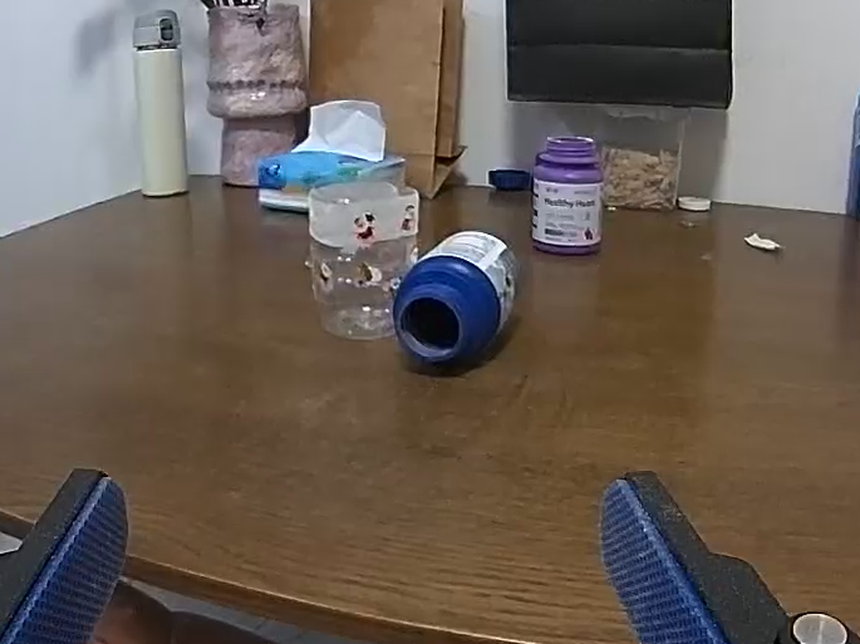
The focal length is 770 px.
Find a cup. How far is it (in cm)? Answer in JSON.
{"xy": [364, 225], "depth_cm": 45.4}
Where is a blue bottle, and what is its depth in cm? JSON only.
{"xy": [455, 298], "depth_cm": 41.2}
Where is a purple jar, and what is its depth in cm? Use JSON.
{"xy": [566, 202], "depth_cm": 65.3}
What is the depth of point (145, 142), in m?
0.945
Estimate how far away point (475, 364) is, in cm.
44.7
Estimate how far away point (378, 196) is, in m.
0.456
